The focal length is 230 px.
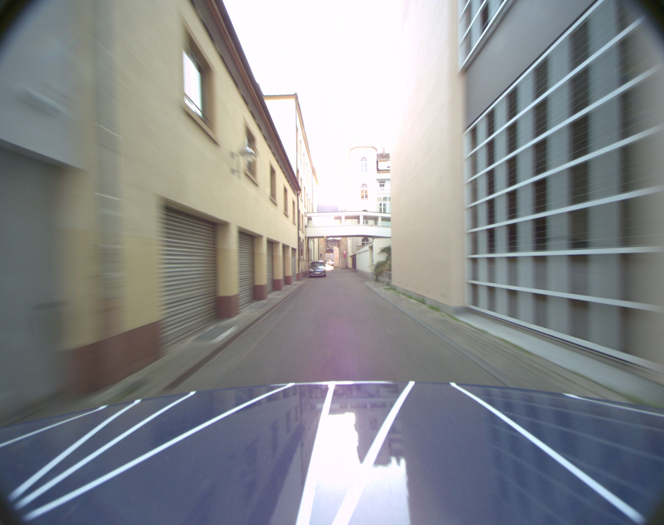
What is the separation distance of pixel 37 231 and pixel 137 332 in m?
1.77

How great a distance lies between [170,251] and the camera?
5.04 m

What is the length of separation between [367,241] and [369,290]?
2591cm

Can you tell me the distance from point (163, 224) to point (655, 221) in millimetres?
6881

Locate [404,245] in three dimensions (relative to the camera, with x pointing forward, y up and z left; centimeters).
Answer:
(950, 78, -289)

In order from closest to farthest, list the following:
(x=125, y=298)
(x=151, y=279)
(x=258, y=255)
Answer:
(x=125, y=298) → (x=151, y=279) → (x=258, y=255)

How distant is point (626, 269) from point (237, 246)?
907 centimetres

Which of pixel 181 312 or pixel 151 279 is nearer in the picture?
pixel 151 279

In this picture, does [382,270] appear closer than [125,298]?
No

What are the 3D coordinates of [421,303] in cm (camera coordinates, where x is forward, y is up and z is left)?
(762, -124, -288)

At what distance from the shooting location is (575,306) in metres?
3.16

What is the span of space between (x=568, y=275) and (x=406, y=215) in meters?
6.23

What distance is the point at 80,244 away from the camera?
2.83 meters

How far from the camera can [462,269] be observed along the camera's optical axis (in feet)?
18.6

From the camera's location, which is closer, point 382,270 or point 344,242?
point 382,270

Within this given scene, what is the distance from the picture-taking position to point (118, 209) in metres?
3.35

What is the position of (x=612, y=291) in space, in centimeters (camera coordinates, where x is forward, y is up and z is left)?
(269, -30, -322)

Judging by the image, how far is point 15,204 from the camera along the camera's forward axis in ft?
7.90

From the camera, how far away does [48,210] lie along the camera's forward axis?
268cm

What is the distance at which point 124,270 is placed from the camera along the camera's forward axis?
341 centimetres

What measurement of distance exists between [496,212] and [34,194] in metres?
20.5

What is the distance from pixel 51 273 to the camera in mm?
2688

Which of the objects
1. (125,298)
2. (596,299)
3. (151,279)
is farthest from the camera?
(151,279)
